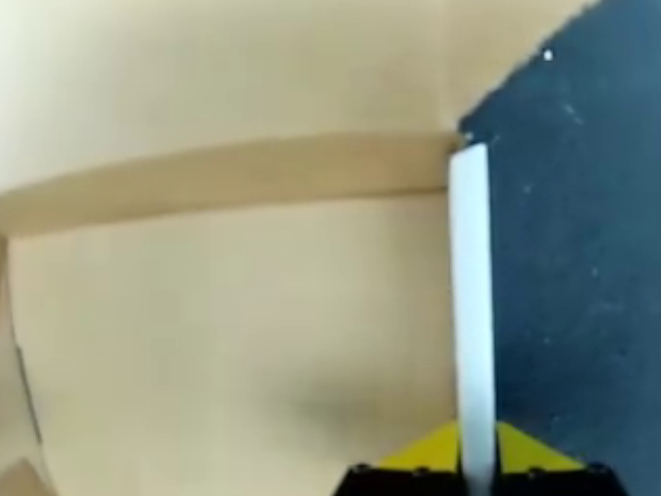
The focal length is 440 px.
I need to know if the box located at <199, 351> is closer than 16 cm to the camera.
Yep.
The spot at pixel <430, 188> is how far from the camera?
11 cm.
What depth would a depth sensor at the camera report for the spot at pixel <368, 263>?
11 cm.
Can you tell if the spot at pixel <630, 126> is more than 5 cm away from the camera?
Yep.
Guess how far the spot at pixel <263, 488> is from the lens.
12 cm.
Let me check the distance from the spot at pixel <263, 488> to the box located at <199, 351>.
4 cm.
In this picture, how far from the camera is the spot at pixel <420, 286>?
11 cm.
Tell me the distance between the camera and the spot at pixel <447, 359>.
11 cm.
